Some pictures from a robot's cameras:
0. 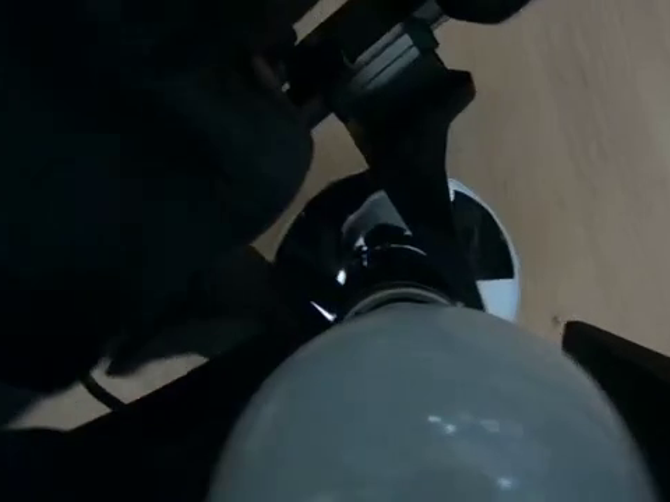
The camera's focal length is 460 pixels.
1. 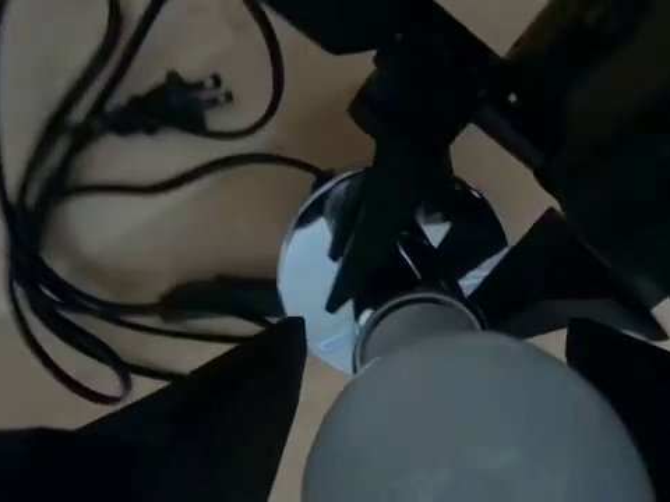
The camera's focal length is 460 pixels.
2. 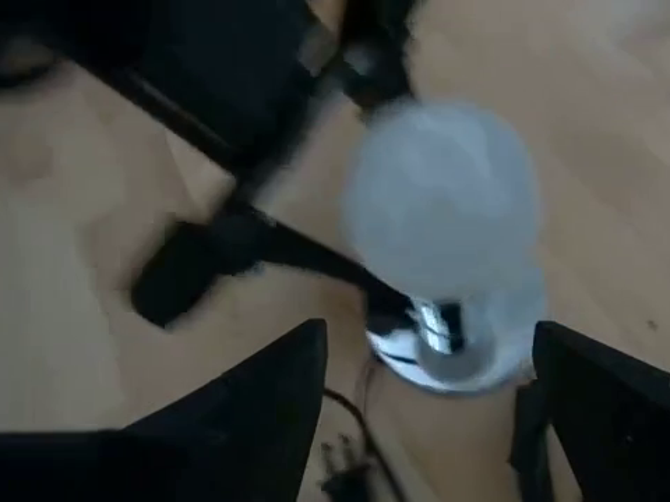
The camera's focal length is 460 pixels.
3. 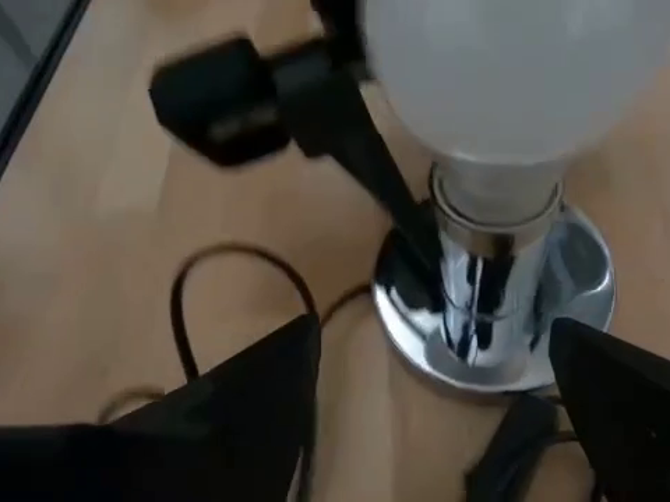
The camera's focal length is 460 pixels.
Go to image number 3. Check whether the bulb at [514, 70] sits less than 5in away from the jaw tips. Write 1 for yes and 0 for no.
1
